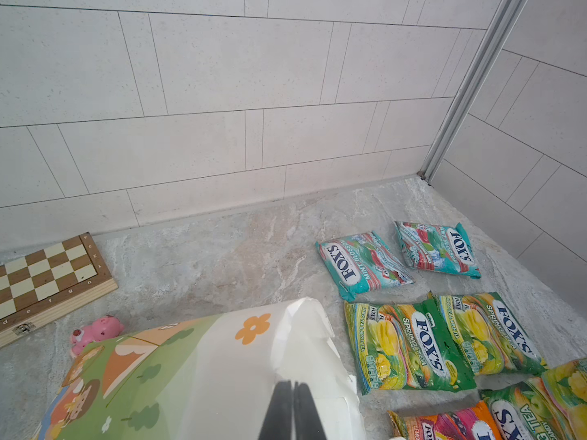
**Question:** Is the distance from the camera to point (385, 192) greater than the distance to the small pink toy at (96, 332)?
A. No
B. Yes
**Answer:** B. Yes

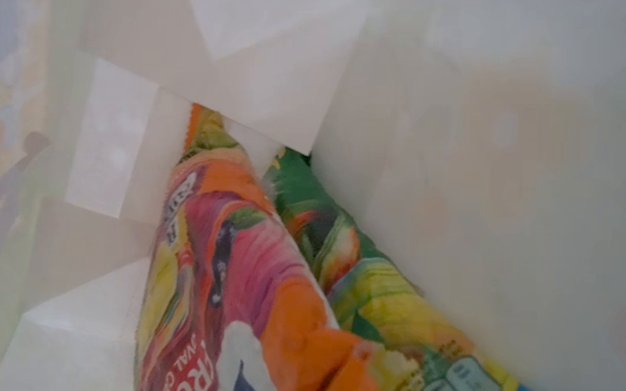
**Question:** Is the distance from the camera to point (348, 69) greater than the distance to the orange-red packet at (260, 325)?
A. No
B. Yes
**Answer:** B. Yes

